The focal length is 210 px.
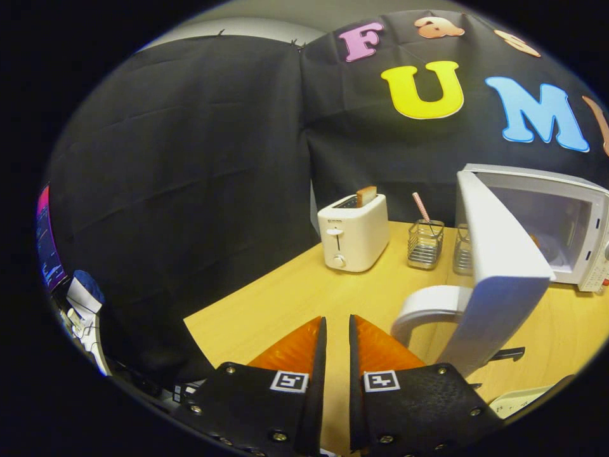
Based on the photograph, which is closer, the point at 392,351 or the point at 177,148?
the point at 392,351

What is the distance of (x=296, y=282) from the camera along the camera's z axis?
486 mm

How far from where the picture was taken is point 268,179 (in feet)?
2.70

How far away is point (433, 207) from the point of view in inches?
24.68

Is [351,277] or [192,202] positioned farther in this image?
[192,202]

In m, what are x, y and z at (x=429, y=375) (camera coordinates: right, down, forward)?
(0.046, 0.067, 0.050)

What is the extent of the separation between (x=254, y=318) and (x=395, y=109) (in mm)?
855

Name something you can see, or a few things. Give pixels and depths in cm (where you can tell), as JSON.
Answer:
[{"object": "wooden table", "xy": [285, 299], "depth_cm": 42.9}, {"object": "white toaster", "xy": [353, 233], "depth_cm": 41.7}, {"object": "microwave door handle", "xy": [428, 311]}, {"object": "open door", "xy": [497, 266]}, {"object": "striped straw", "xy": [420, 207], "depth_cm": 46.4}]

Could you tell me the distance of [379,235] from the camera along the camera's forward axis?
48.6cm

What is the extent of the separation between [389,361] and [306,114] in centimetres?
105.8

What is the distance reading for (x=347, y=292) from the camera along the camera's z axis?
0.40 m

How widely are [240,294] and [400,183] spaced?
67.1 cm

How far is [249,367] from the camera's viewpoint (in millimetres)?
69

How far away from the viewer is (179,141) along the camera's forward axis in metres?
0.57

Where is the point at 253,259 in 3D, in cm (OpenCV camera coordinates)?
(-21.5, 14.5, 83.5)

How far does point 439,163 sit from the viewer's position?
558mm

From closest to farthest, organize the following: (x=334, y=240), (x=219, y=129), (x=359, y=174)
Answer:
(x=334, y=240) → (x=219, y=129) → (x=359, y=174)

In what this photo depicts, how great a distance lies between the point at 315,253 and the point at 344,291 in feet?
0.72
